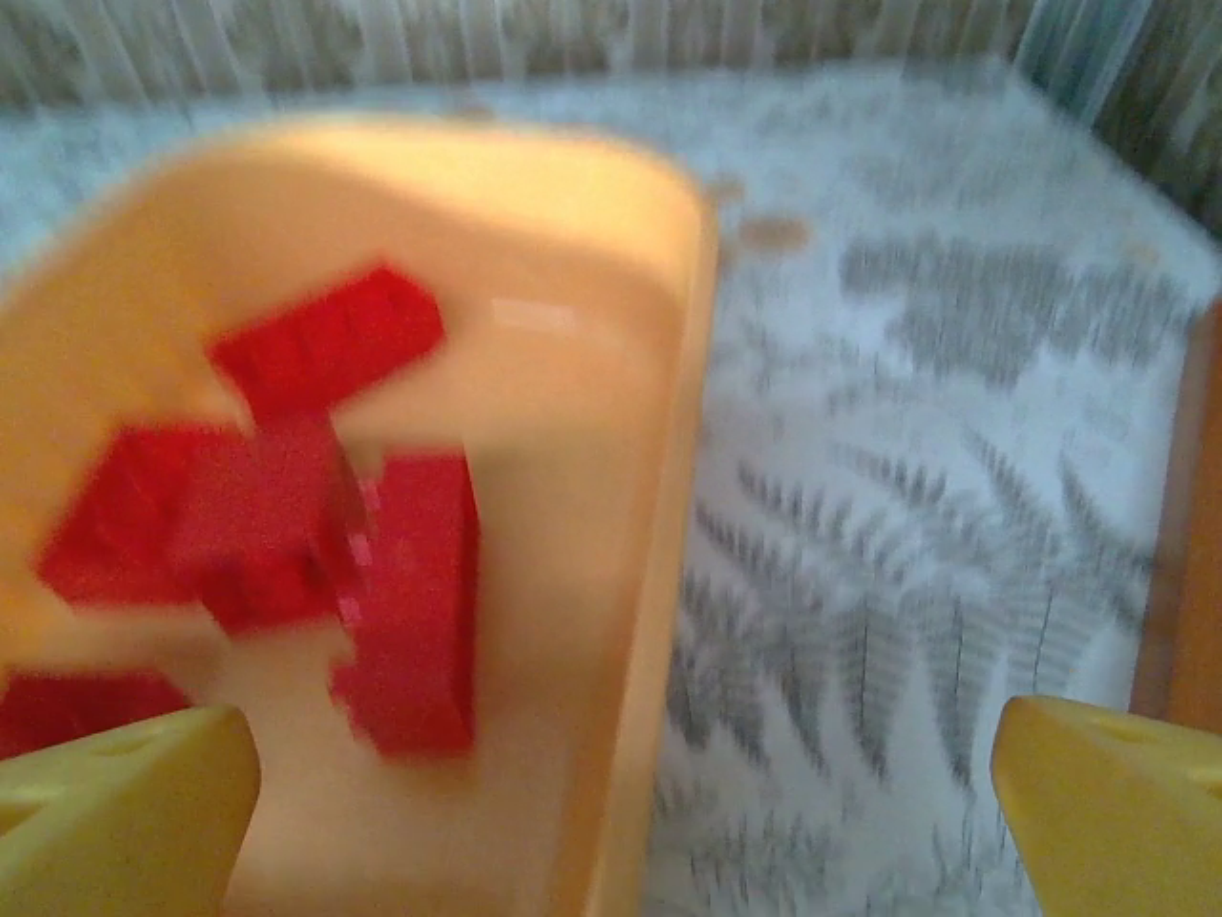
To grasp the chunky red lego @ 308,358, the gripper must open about 33 millimetres.
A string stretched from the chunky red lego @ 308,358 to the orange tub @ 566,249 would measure 84 millimetres.
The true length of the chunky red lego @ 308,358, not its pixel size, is 62 millimetres.
